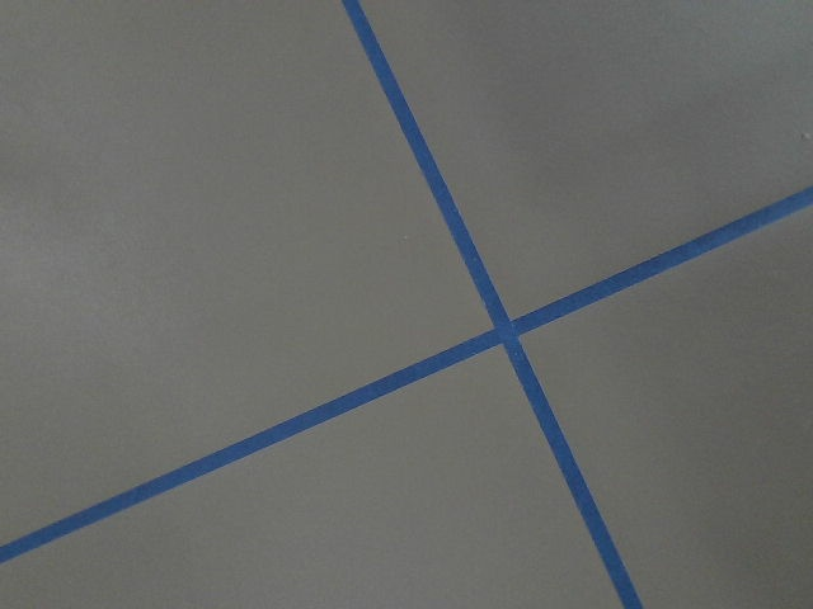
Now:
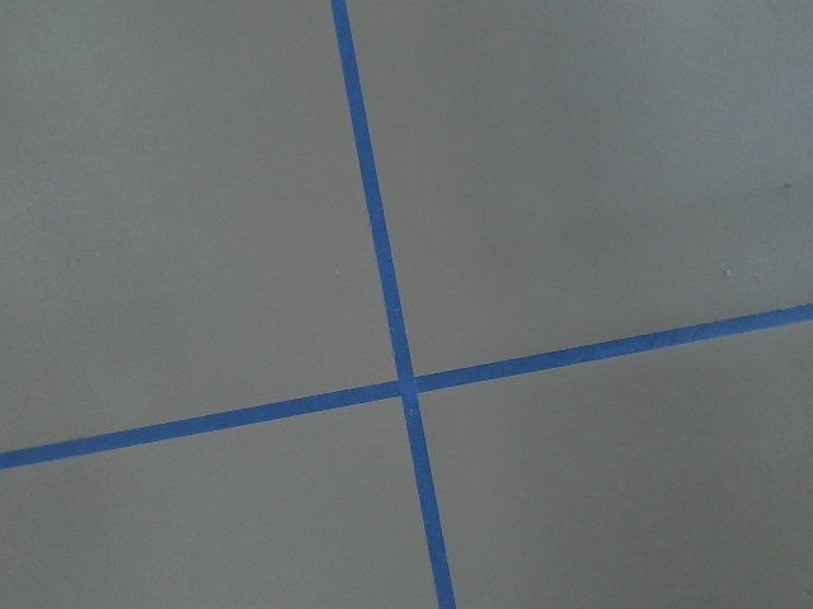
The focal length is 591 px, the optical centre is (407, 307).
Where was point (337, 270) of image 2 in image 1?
[405, 236]
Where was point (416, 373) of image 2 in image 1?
[511, 317]
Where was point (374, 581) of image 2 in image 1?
[522, 530]
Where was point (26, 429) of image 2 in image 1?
[146, 464]
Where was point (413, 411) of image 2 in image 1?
[518, 355]
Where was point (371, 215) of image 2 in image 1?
[425, 172]
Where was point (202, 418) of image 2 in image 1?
[312, 412]
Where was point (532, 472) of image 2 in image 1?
[654, 386]
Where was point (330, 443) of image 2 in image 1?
[444, 406]
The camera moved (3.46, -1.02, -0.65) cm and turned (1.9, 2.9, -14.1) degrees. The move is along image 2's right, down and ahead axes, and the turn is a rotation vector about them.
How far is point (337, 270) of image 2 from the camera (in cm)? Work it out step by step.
Match in image 1: (405, 236)
Lens distortion: small
Without the rotation = (405, 236) rotated by (-1.9, -2.9, 14.1) degrees = (390, 254)
Shift in x = 390 − 337 = 53 px
Pixels from centre = 390 − 407 = -17 px
Depth = (focal length × move right − pixels from centre × move ahead) / shift = (591 × 3.46 − (-17) × (-0.65)) / 53 = (2044.86 − 11.05) / 53 = 2033.81 / 53 = 38.4 cm
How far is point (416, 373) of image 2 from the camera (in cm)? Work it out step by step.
Match in image 1: (511, 317)
Lens distortion: small
Without the rotation = (511, 317) rotated by (-1.9, -2.9, 14.1) degrees = (473, 358)
Shift in x = 473 − 416 = 57 px
Pixels from centre = 473 − 407 = 66 px
Depth = (focal length × move right − pixels from centre × move ahead) / shift = (591 × 3.46 − 66 × (-0.65)) / 57 = (2044.86 − (-42.9)) / 57 = 2087.76 / 57 = 36.6 cm
